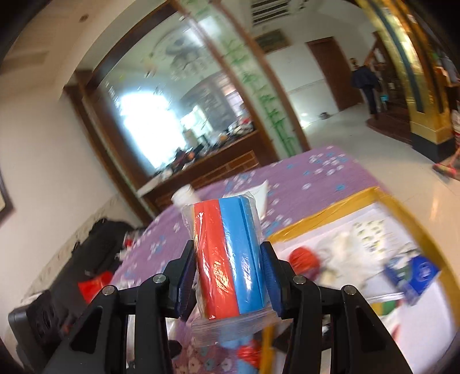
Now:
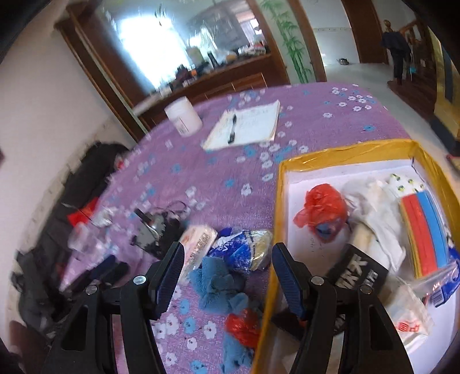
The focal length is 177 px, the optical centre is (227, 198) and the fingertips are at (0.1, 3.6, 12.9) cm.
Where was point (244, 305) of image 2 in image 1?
[250, 337]
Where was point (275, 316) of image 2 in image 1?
[274, 341]
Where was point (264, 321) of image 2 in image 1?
[265, 342]
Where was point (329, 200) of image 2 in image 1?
[304, 257]
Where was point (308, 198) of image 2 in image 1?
[289, 259]
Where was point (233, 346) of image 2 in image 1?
[245, 367]
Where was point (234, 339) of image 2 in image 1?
[245, 362]
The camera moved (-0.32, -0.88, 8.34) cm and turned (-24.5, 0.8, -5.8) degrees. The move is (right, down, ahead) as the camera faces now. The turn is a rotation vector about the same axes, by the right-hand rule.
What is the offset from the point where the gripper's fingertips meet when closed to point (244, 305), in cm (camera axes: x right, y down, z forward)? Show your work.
In image 1: (250, 337)
Lens distortion: too large to triangulate
Depth ≈ 13.9 cm
Right of the camera ≈ 1.6 cm
Down from the camera ≈ 9.7 cm
Offset = (right, down, depth) - fingertips = (1.6, 9.7, 13.9) - (0.1, 3.6, 12.9) = (1.5, 6.1, 1.0) cm
Would closing now pinch that exact spot? no
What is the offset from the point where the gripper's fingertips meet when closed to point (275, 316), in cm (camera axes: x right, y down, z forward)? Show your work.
In image 1: (274, 341)
Lens distortion: too large to triangulate
Depth ≈ 12.3 cm
Right of the camera ≈ 4.1 cm
Down from the camera ≈ 10.0 cm
Offset = (right, down, depth) - fingertips = (4.1, 10.0, 12.3) - (0.1, 3.6, 12.9) = (4.0, 6.4, -0.6) cm
Would closing now pinch that exact spot? no
